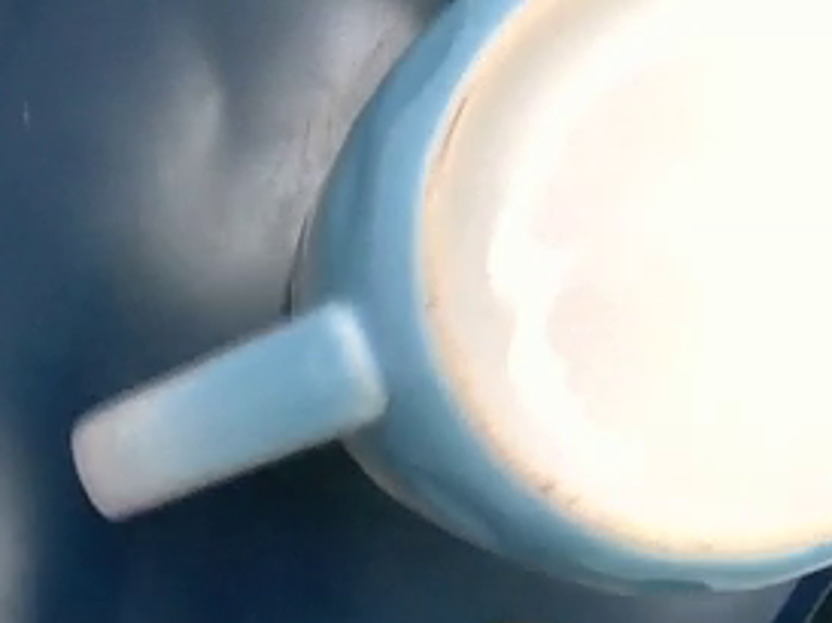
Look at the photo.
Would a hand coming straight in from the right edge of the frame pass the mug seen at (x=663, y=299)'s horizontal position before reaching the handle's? Yes
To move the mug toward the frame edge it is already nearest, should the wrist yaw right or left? Left
